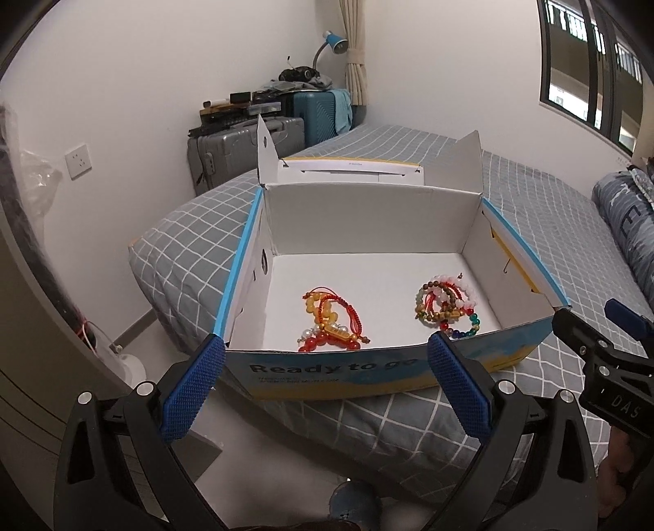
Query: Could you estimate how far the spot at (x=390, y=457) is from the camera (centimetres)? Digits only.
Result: 22.4
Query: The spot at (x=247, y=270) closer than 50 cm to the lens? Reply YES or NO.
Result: YES
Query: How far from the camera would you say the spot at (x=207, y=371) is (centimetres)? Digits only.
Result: 8.9
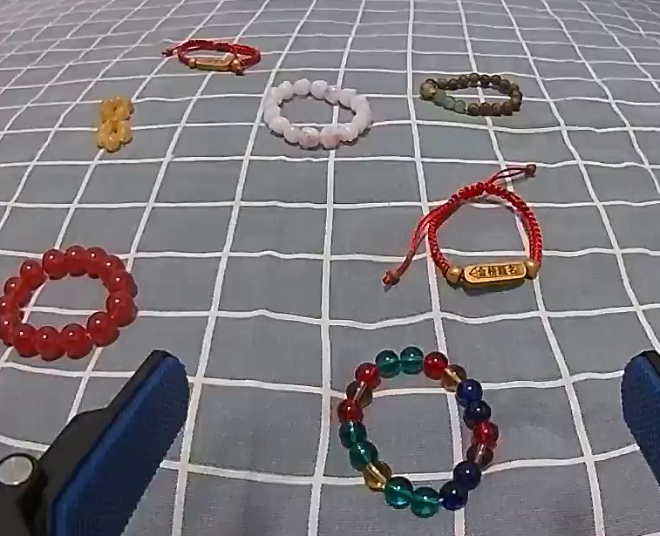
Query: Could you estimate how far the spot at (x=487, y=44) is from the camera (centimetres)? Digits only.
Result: 41.0
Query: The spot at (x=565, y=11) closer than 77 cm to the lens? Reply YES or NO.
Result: YES
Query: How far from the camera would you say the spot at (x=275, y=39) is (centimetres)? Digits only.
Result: 42.4
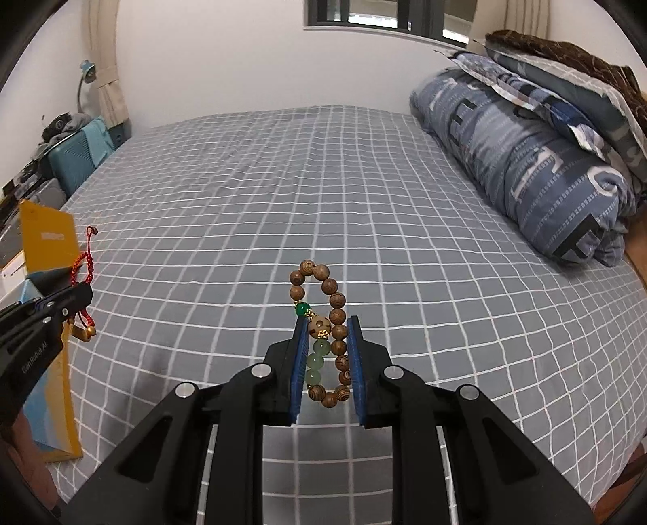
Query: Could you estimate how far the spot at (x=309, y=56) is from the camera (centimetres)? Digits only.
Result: 74.8
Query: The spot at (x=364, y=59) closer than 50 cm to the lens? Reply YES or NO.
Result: NO
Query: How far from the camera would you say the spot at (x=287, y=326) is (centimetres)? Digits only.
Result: 28.0
